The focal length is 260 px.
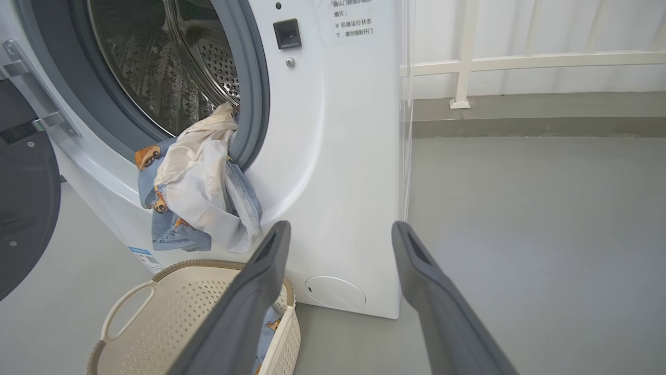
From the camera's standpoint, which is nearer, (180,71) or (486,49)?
(180,71)

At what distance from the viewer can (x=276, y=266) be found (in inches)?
2.98

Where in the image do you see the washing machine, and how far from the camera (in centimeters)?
(338, 182), 26.9 centimeters

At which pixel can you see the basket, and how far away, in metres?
[172,313], 0.462 metres

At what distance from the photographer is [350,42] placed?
0.187 m

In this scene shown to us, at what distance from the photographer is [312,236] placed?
337 millimetres

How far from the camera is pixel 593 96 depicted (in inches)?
32.57

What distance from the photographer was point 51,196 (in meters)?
0.357

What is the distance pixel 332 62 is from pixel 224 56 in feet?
1.584

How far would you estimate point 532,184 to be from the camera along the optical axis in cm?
64.7

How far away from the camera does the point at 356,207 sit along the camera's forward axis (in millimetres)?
283

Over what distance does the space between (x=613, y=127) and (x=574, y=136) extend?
0.339ft

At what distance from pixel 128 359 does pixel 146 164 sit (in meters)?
0.308

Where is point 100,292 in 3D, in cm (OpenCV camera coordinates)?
(-57.2, 26.1, 60.3)

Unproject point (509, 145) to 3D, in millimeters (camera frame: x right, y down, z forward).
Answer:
(562, -132, 801)

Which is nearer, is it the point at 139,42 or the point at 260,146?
the point at 260,146

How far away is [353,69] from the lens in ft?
0.647

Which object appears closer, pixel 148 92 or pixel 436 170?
pixel 148 92

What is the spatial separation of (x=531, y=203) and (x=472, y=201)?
13.0 centimetres
